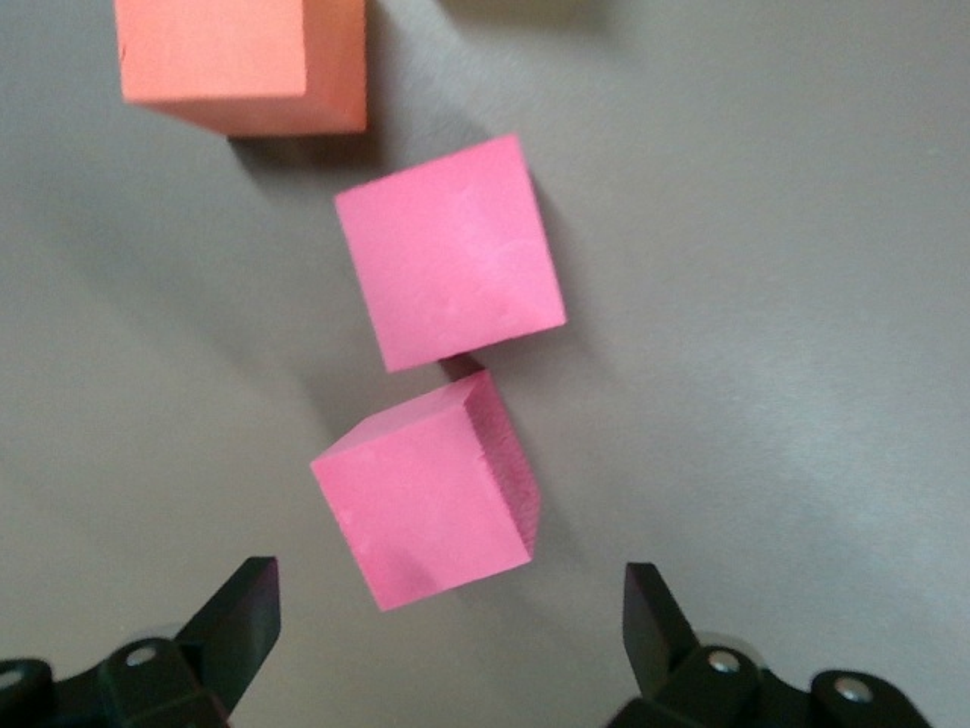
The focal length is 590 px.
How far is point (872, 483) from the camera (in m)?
0.239
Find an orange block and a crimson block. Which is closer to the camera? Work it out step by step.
Orange block: pixel (241, 59), depth ≈ 18.1 cm
Crimson block: pixel (426, 508), depth ≈ 20.2 cm
Comparison: 18.1 < 20.2
Answer: orange block
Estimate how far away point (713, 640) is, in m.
0.260
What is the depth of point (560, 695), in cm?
27.5
